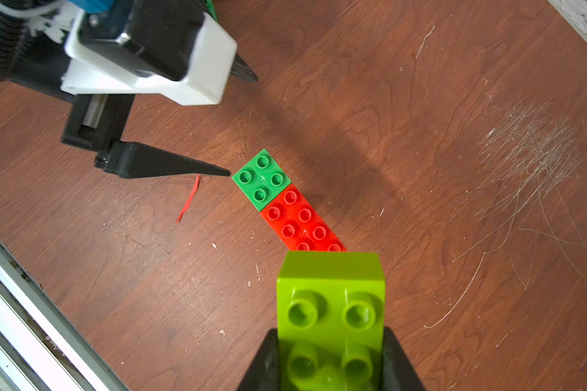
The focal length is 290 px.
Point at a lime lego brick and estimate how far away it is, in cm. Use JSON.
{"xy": [329, 285], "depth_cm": 8.6}
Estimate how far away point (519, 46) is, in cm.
40.0
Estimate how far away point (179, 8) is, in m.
0.121
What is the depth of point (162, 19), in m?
0.116
